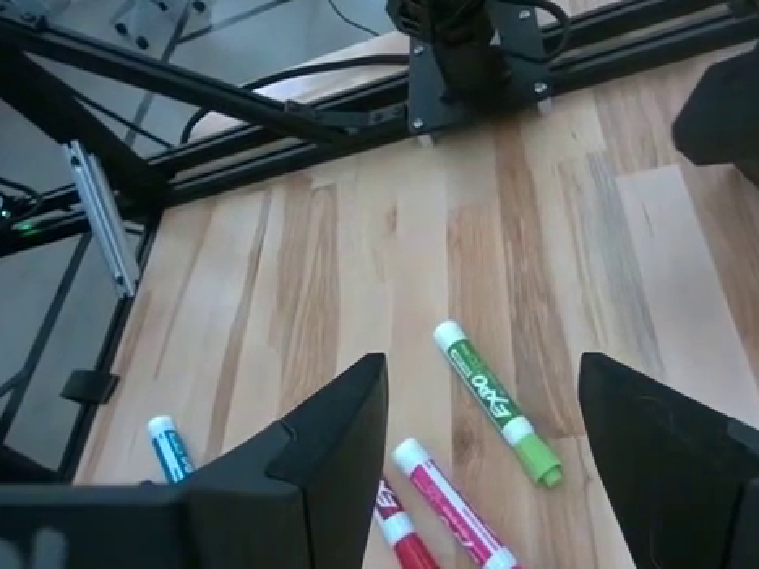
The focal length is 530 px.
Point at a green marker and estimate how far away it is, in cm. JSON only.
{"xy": [534, 453], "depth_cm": 29.1}
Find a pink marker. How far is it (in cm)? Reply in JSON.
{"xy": [428, 474], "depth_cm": 30.7}
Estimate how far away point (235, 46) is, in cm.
246.0
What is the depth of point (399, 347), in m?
0.374
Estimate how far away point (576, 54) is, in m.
0.453
